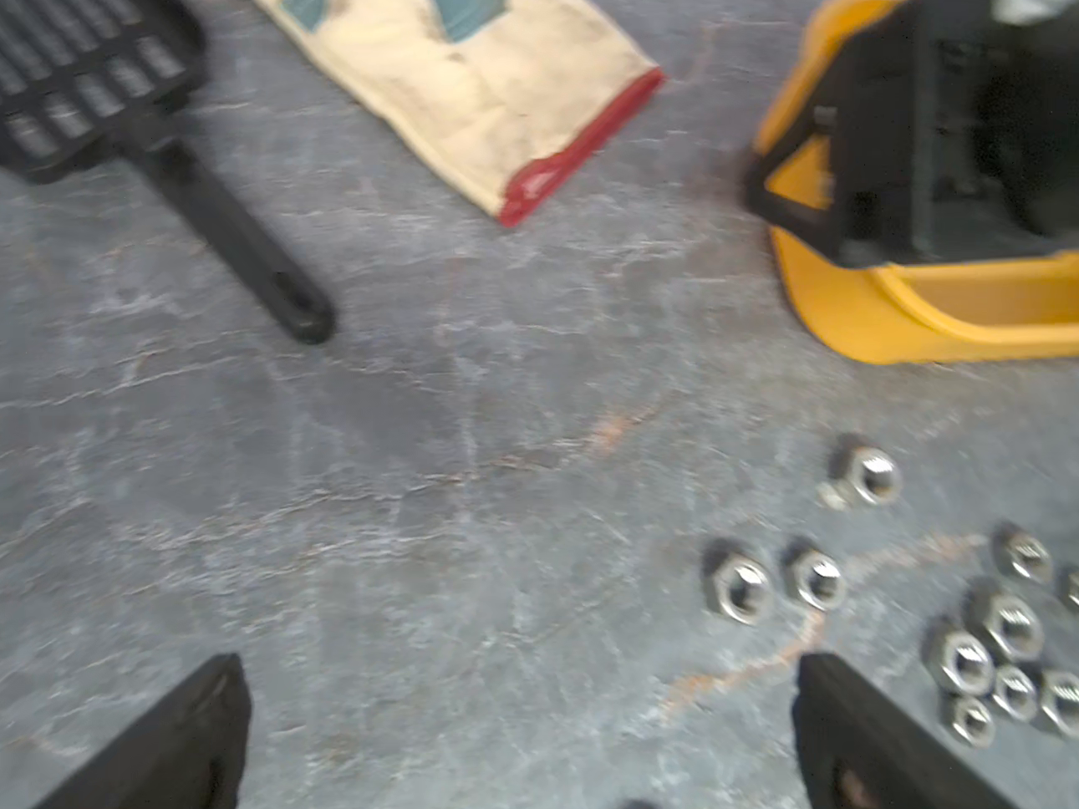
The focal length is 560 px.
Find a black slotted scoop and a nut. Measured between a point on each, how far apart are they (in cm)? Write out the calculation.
Black slotted scoop: pixel (41, 35), depth ~ 25.1 cm
Nut: pixel (1066, 700), depth ~ 24.2 cm
Difference in the image plane ~ 52.6 cm
Depth difference = 25.1 - 24.2 = 0.9 cm
Distance = sqrt(difference in the image plane**2 + depth difference**2) = sqrt(52.6**2 + 0.9**2) = 52.6 cm
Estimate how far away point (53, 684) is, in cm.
19.2
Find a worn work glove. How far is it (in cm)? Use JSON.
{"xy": [419, 4], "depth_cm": 27.6}
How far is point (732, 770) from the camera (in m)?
0.22
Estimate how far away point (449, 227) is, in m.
0.27
